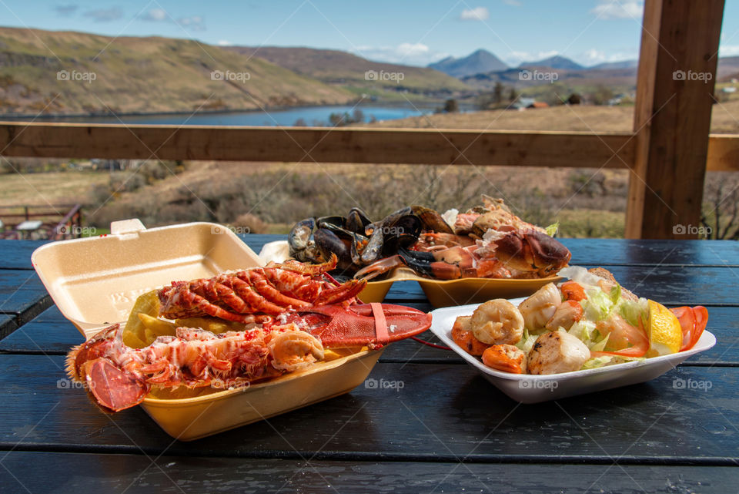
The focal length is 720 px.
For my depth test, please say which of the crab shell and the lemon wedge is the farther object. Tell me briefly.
The crab shell is the more distant one.
